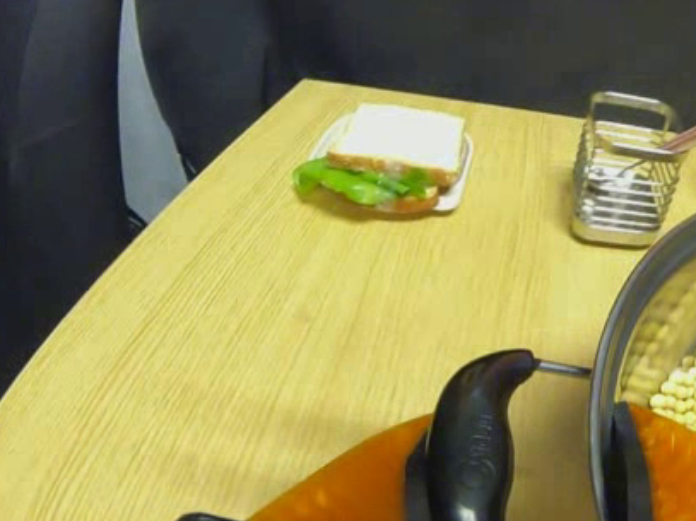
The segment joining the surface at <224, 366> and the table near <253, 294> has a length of 0.067 metres.
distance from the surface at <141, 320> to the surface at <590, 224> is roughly 0.344 metres
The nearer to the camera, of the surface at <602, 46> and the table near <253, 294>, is the table near <253, 294>.
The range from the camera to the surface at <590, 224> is 0.401 metres.
